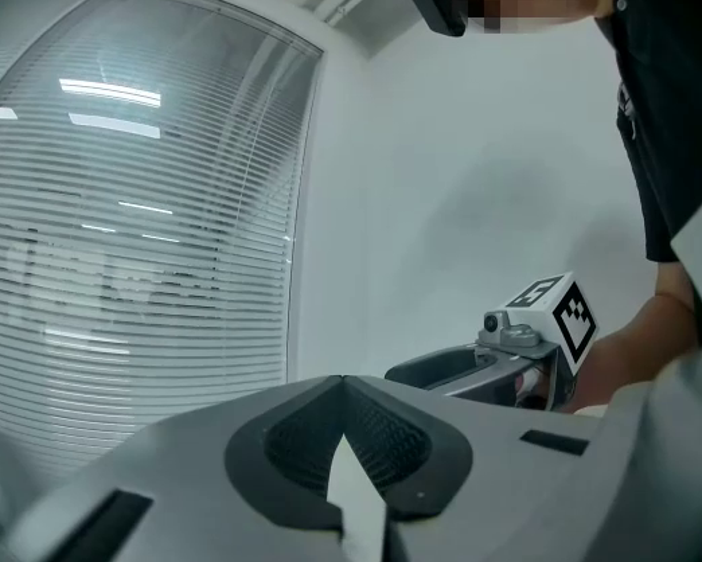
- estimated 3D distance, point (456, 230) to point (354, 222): 36cm
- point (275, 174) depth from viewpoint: 56cm
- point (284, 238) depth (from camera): 58cm
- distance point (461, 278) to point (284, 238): 52cm
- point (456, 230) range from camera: 53cm
